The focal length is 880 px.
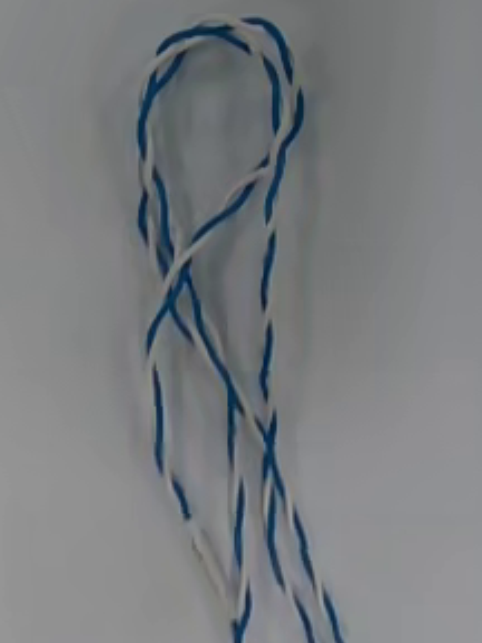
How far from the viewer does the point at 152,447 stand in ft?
0.494

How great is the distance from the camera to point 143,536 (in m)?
0.154

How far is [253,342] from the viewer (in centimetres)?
14.7

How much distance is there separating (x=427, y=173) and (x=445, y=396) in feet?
0.118

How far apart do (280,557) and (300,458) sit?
0.018 meters

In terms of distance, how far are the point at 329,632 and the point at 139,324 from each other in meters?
0.065

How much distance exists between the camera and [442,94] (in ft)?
0.458

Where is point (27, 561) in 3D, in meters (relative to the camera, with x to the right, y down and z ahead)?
(-0.039, 0.044, 0.155)

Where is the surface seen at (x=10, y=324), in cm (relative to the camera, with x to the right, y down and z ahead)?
(-3.9, 0.1, 14.7)

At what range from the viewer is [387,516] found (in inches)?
6.00

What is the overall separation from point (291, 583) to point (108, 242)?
68 mm

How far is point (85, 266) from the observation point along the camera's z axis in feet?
0.476

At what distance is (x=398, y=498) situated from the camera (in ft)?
0.498

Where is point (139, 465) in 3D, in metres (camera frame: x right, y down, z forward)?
(-0.018, 0.025, 0.151)

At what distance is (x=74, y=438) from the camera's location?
151 mm

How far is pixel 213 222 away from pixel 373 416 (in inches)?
1.64

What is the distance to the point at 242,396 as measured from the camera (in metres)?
0.149
